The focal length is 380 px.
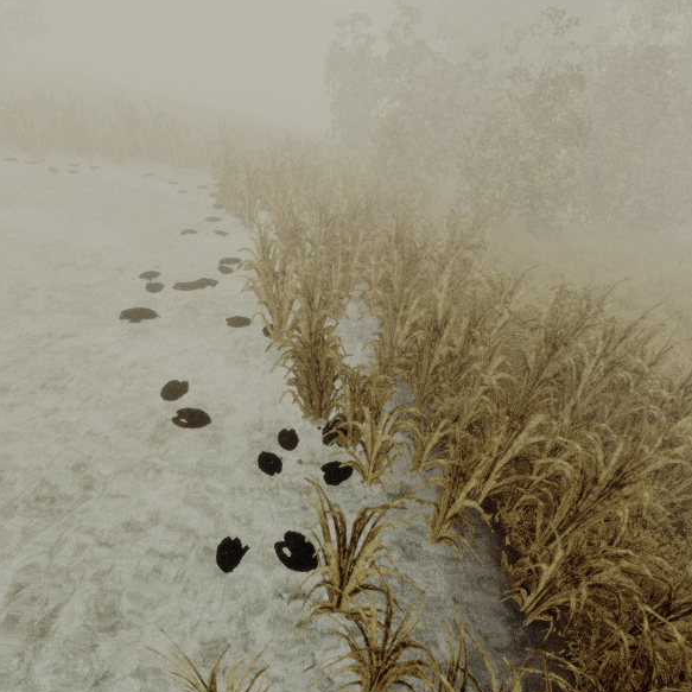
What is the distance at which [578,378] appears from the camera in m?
5.63

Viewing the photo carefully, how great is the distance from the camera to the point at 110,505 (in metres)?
4.24

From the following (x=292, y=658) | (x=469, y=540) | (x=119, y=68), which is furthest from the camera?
(x=119, y=68)

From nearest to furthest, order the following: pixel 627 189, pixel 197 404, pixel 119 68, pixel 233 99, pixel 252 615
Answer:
pixel 252 615 < pixel 197 404 < pixel 627 189 < pixel 233 99 < pixel 119 68

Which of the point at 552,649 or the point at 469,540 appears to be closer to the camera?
the point at 552,649

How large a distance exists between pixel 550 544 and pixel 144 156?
17588 millimetres

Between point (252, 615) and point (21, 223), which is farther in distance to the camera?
point (21, 223)

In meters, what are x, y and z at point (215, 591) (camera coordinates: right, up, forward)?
(-1.29, -2.42, 3.65)

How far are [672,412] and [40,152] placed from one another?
58.9 ft

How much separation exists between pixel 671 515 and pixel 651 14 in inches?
551

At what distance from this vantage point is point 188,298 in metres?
7.98

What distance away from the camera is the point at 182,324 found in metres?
7.22

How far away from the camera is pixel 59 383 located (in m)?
5.56

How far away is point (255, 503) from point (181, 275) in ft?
20.1

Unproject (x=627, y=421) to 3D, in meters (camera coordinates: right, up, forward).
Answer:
(3.99, -1.08, 5.43)

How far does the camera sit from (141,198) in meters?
12.2

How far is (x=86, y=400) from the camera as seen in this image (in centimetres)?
538

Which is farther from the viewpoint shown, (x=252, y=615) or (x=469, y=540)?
(x=469, y=540)

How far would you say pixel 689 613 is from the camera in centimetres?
262

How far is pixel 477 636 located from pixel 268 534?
7.44ft

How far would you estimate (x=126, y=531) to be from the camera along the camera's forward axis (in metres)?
4.04

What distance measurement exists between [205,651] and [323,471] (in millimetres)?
2002

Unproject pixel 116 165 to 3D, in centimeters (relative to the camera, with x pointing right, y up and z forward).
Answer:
(-869, 682, 1442)
